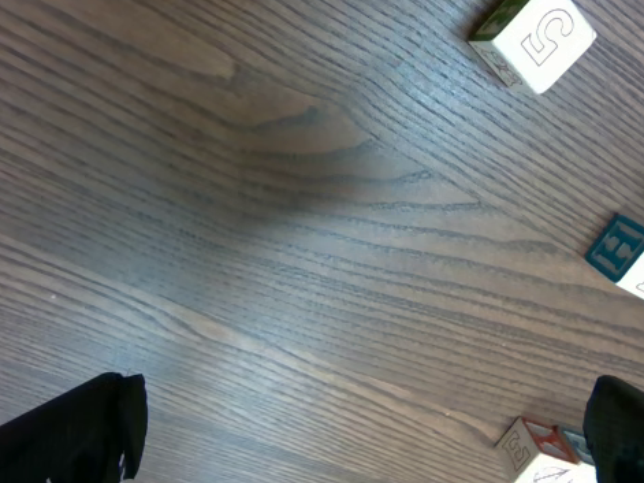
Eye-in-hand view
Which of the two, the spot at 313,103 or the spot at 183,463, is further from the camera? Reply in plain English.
Out of the spot at 313,103 and the spot at 183,463, the one further from the camera is the spot at 183,463.
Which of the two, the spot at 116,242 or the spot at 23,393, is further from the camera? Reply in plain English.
Out of the spot at 116,242 and the spot at 23,393, the one further from the camera is the spot at 23,393.
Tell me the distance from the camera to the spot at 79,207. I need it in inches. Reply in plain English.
The spot at 79,207 is at a depth of 8.3 inches.
